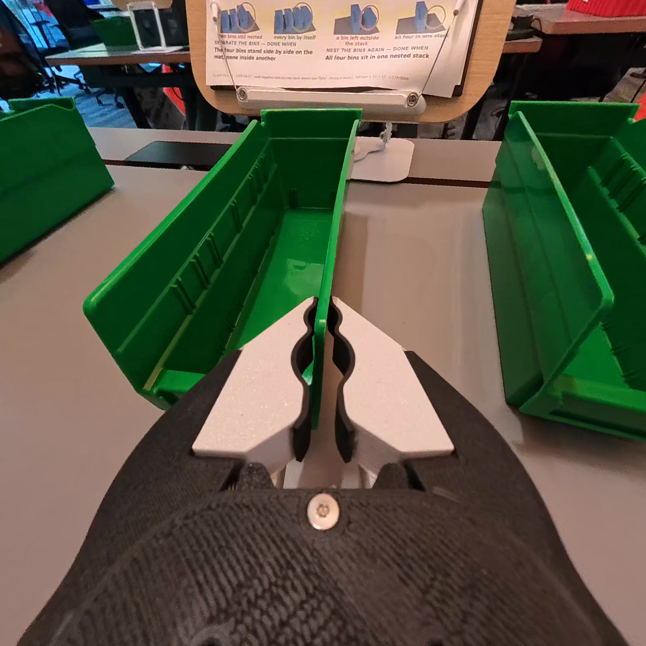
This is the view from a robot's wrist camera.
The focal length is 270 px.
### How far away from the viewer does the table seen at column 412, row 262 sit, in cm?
Approximately 28 cm.

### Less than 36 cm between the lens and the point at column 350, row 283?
Yes.

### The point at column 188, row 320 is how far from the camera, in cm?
Estimated at 17 cm.

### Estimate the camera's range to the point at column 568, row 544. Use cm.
Looks like 14 cm.

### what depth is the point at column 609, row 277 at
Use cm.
Around 22 cm.

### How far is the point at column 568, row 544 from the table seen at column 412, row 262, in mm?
Best guess: 227 mm.

